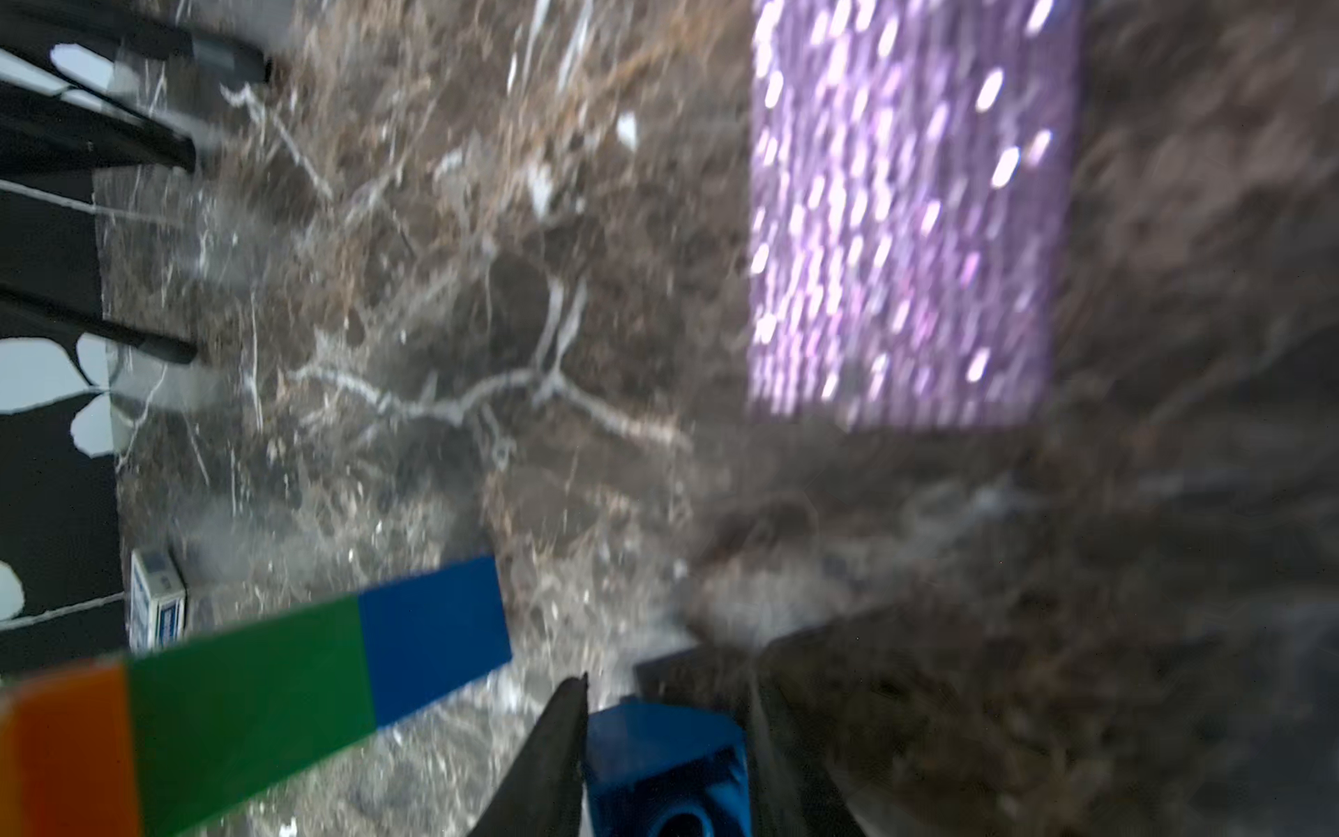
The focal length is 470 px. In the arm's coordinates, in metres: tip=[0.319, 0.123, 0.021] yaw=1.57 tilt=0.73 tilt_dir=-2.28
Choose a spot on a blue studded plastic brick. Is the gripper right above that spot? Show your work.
Blue studded plastic brick: pixel (662, 759)
Going straight down, the gripper lands at: (697, 671)
Gap right in the image ≈ 0.005 m (measured in the arm's xy plane; from this camera angle, the point appears left of the landing spot)
Gap up in the image ≈ -0.006 m
Image right, in the arm's axes = (cos(yaw), sin(yaw)) = (cos(1.57), sin(1.57)) = (0.001, 1.000)
Image up, in the arm's axes = (-sin(yaw), cos(yaw)) = (-1.000, 0.001)
Move = gap right × image right + gap up × image up = 0.005 × (0.001, 1.000) + (-0.006) × (-1.000, 0.001) = (0.006, 0.005) m
Goal = tip + move = (0.319, 0.123) + (0.006, 0.005) = (0.325, 0.128) m
Length of the move = √(0.006² + 0.005²) = 0.008 m
Lined up (within 0.02 m)? 0.008 < 0.02, so yes
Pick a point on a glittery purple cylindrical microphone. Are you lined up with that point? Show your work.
Glittery purple cylindrical microphone: pixel (906, 219)
Going straight down, the gripper lands at: (697, 671)
Gap right in the image ≈ 0.042 m
Gap up in the image ≈ 0.083 m
Image right, in the arm's axes = (cos(yaw), sin(yaw)) = (cos(1.57), sin(1.57)) = (0.001, 1.000)
Image up, in the arm's axes = (-sin(yaw), cos(yaw)) = (-1.000, 0.001)
Move = gap right × image right + gap up × image up = 0.042 × (0.001, 1.000) + 0.083 × (-1.000, 0.001) = (-0.083, 0.042) m
Goal = tip + move = (0.319, 0.123) + (-0.083, 0.042) = (0.236, 0.165) m
Length of the move = √((-0.083)² + 0.042²) = 0.093 m
Lined up (within 0.02 m)? 0.093 ≥ 0.02, so no
